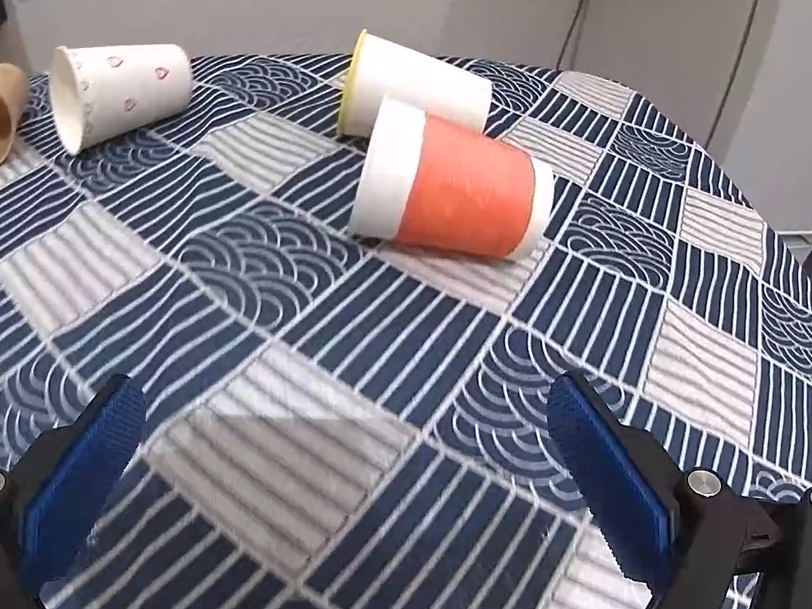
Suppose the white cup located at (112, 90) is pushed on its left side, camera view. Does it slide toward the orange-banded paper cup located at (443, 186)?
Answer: yes
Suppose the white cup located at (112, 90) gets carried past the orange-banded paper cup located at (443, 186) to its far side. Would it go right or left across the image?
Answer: right
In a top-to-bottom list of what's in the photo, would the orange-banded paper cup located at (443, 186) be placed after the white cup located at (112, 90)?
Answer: yes
